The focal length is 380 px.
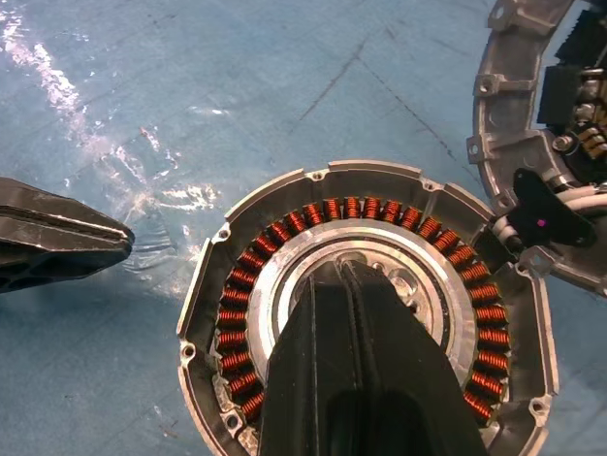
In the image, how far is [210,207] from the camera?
6.21 inches

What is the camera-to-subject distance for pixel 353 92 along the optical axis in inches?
7.24

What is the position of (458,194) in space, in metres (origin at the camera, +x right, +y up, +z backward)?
(0.046, 0.010, -0.114)

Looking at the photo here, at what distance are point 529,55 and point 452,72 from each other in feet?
0.336

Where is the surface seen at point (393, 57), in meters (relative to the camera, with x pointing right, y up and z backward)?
(0.045, 0.086, -0.194)

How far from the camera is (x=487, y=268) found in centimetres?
11.0

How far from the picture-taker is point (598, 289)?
0.093 meters

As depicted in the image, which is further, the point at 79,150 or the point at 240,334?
the point at 79,150

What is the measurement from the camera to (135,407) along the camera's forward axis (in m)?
0.122

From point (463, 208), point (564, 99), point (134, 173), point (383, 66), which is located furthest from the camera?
point (383, 66)

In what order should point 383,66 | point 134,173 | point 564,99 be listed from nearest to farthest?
point 564,99 → point 134,173 → point 383,66

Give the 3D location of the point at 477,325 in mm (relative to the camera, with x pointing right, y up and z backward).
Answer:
(48, -27, -106)

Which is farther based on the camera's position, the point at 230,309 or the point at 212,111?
the point at 212,111

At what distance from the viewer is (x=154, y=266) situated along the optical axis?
146 millimetres

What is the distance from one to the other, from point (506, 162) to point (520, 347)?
0.161 ft

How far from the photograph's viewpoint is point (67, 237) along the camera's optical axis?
0.375 feet

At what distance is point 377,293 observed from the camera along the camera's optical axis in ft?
0.255

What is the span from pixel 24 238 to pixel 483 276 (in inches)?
5.18

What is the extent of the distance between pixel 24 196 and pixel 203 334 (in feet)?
0.223

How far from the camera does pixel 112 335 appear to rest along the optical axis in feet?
0.438

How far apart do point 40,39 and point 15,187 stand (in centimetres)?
15.2

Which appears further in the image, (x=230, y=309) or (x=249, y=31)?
(x=249, y=31)

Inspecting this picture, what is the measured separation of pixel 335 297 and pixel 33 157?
0.170m
